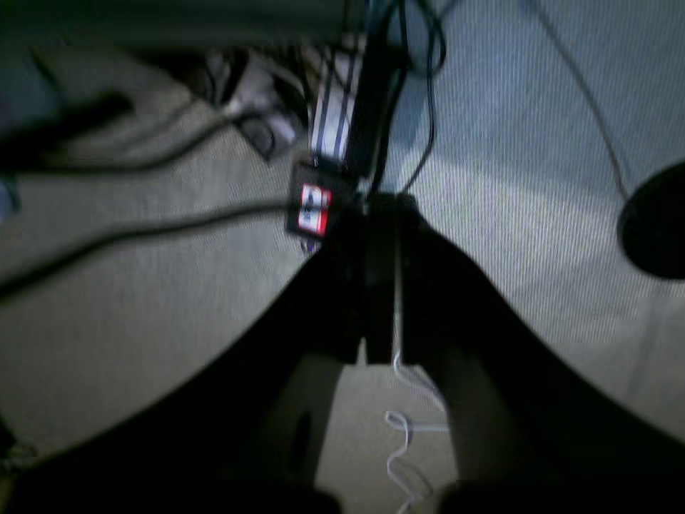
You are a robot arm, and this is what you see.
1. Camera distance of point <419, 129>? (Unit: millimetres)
294 millimetres.
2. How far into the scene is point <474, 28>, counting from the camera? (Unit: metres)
0.254 metres.
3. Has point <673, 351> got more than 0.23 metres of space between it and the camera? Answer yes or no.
Yes.
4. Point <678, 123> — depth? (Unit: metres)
0.250 metres.
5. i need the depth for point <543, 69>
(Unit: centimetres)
25.5 centimetres.
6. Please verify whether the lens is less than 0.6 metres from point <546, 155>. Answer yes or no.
Yes.
